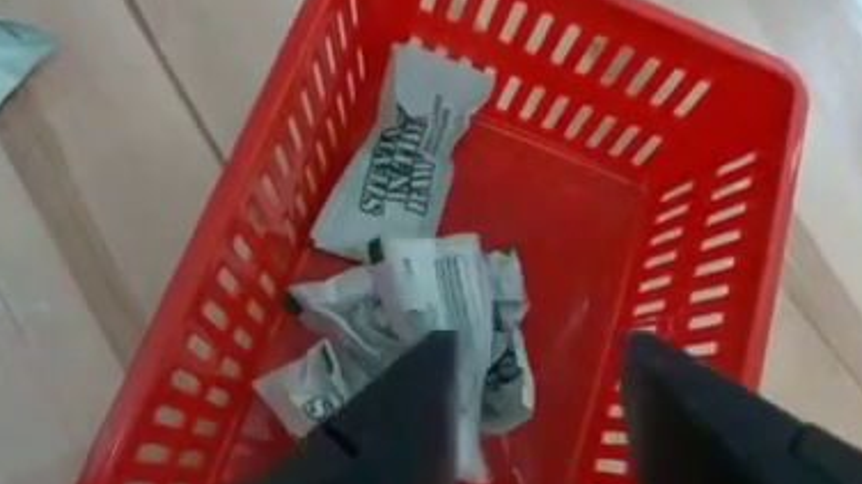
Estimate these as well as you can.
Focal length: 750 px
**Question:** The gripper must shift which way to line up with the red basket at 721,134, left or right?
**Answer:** right

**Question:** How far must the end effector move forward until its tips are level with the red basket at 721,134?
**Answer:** 10 cm

